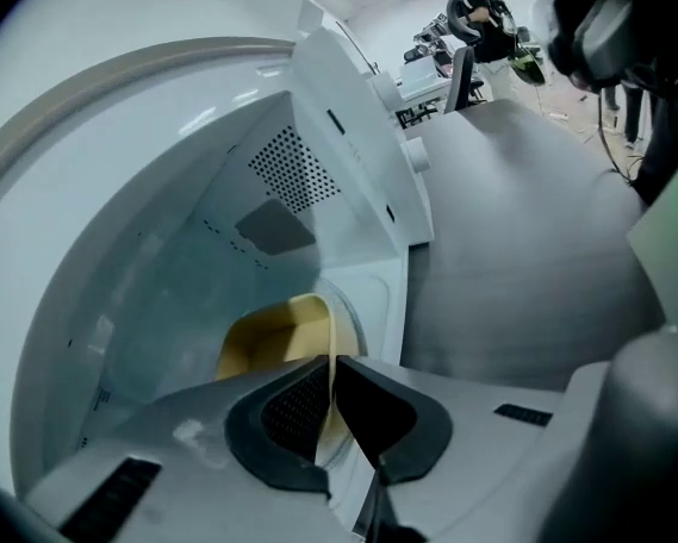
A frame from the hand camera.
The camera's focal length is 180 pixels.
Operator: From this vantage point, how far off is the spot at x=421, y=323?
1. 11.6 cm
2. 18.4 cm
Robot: 2.
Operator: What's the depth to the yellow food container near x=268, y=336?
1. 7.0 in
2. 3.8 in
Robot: 1.
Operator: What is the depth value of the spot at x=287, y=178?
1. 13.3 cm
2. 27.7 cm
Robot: 1.
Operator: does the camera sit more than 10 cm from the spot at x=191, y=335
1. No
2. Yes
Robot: 2.
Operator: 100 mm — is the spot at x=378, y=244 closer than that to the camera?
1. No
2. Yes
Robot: 1.
